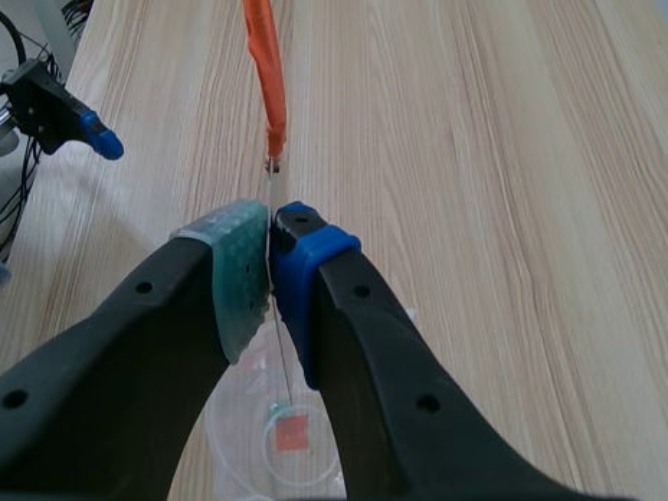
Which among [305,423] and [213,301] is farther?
[305,423]

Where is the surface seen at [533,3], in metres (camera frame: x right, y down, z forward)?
(0.217, -0.269, 0.597)

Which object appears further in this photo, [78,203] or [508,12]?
[508,12]

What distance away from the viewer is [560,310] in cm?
41.6

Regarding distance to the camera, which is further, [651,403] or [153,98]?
[153,98]

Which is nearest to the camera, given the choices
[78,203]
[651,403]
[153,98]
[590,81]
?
[651,403]

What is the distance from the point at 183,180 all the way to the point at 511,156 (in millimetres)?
279

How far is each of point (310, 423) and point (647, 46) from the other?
51.5 centimetres

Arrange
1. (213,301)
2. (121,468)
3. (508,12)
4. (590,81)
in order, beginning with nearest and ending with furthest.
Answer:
(121,468)
(213,301)
(590,81)
(508,12)

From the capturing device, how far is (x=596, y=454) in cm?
36.6

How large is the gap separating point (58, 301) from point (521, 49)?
480mm

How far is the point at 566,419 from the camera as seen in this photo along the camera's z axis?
0.376 meters

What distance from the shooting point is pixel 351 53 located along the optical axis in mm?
537

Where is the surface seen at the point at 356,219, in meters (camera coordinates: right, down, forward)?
(0.017, -0.025, 0.444)

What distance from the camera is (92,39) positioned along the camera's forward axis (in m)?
0.525

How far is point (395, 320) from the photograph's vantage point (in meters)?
0.085

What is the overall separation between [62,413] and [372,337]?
4.0 centimetres

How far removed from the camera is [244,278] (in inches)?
4.51

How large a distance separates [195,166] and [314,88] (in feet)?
0.446

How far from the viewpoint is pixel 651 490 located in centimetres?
35.7

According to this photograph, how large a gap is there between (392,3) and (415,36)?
55 millimetres

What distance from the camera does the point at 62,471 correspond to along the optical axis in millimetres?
63

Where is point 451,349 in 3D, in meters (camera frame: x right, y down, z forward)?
(0.081, 0.068, 0.395)
